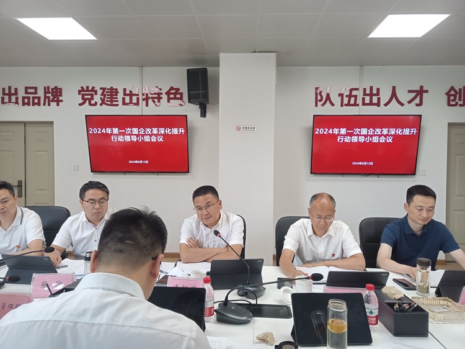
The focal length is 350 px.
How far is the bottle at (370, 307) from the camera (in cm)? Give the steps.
Edges: (368, 283), (375, 330)
Physical size ≈ 19.2 cm
Apparent size = sqrt((375 - 368)^2 + (330 - 283)^2) = 48 px
Distance = focal length * physical size / apparent size = 350 * 19.2 / 48 = 140.0 cm
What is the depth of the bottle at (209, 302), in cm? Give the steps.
Edges: (208, 276), (209, 322)
Physical size ≈ 19.3 cm
Apparent size = sqrt((209 - 208)^2 + (322 - 276)^2) = 46 px
Distance = focal length * physical size / apparent size = 350 * 19.3 / 46 = 146.8 cm
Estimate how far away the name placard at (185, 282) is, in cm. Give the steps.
Edges: (167, 281), (203, 283)
Physical size ≈ 17.4 cm
Apparent size = sqrt((203 - 167)^2 + (283 - 281)^2) = 36 px
Distance = focal length * physical size / apparent size = 350 * 17.4 / 36 = 169.2 cm
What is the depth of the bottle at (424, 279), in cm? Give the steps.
Edges: (424, 257), (422, 296)
Physical size ≈ 19.6 cm
Apparent size = sqrt((424 - 422)^2 + (296 - 257)^2) = 39 px
Distance = focal length * physical size / apparent size = 350 * 19.6 / 39 = 175.9 cm
